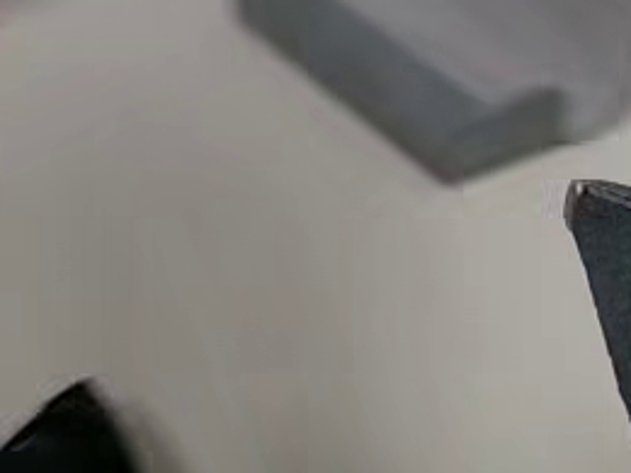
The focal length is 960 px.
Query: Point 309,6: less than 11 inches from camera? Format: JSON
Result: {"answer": false}
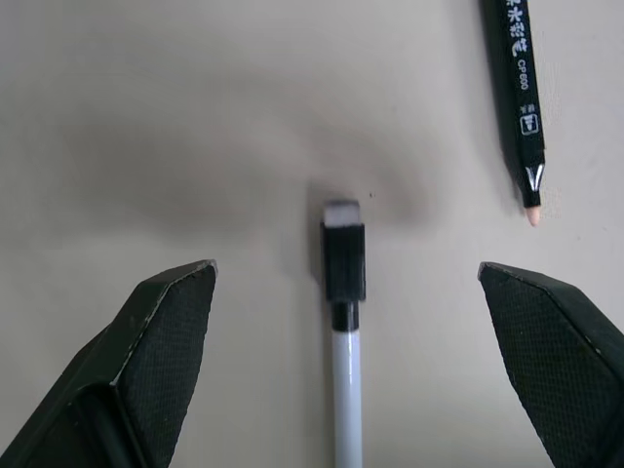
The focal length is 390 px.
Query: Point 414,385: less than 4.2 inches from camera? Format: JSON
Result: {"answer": false}
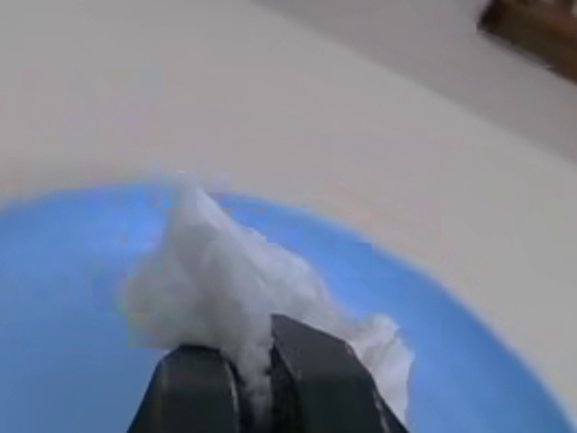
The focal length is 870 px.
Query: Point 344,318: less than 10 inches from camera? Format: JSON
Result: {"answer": true}
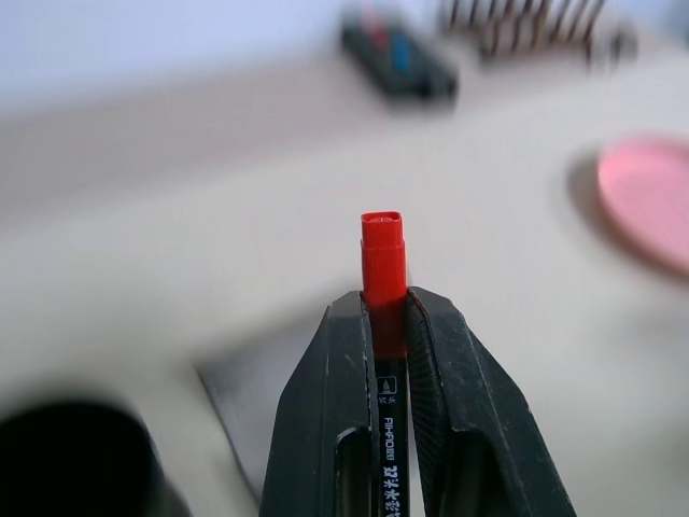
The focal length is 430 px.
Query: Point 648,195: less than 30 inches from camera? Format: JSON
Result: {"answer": true}
